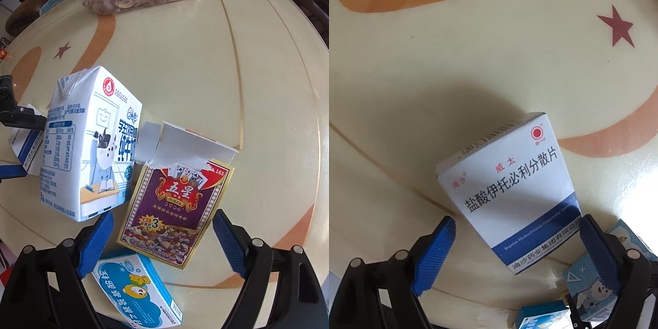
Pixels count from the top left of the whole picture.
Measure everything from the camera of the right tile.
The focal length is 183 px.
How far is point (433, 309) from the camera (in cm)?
15.9
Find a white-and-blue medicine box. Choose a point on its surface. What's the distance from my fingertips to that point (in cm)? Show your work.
Where the fingertips would meet: pixel (518, 218), depth ≈ 13.1 cm
White-and-blue medicine box: pixel (510, 187), depth ≈ 9.4 cm
Ahead = object depth - fingertip depth = 9.4 - 13.1 = -3.7 cm
Right of the fingertips ≈ -0.4 cm
Down from the fingertips ≈ -2.6 cm
Distance = √(ahead² + right² + down²) = √((-3.7)² + (-0.4)² + (-2.6)²) = 4.5 cm
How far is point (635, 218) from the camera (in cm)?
16.3
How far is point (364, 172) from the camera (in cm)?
9.3
